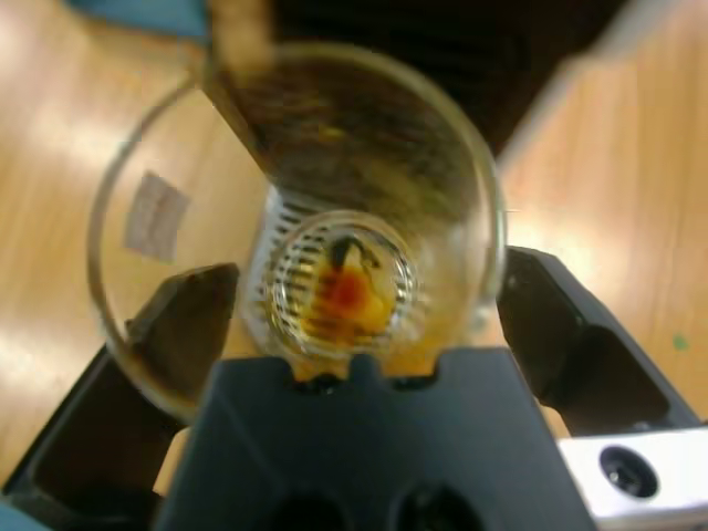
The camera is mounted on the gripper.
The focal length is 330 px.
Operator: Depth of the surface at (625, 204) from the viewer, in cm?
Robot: Roughly 16.3 cm from the viewpoint.
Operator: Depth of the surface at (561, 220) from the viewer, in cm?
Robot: Roughly 16.4 cm from the viewpoint.
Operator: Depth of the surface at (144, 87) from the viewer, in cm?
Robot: Roughly 19.3 cm from the viewpoint.
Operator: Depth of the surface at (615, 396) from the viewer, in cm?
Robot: Roughly 6.8 cm from the viewpoint.
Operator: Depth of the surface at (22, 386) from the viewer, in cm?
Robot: Roughly 16.8 cm from the viewpoint.
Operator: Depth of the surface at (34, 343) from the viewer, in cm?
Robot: Roughly 17.1 cm from the viewpoint.
